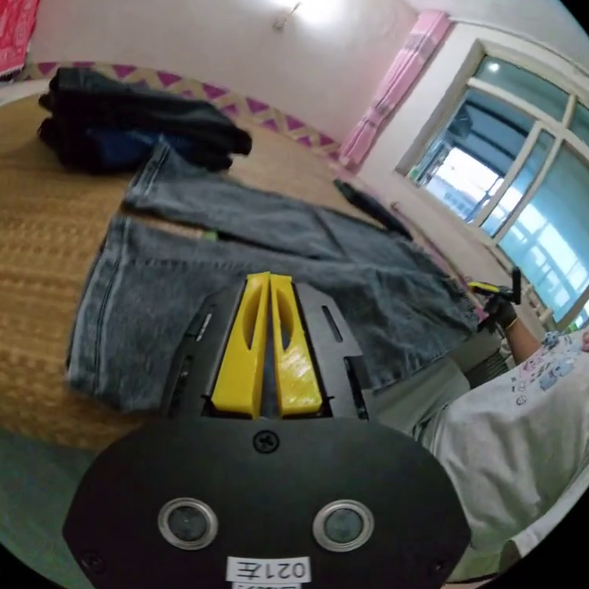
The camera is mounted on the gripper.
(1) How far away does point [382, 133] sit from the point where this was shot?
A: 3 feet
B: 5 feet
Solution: B
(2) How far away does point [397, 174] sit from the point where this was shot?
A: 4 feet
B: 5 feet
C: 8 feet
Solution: B
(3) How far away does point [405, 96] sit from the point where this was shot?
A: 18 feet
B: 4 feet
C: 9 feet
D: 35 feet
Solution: B
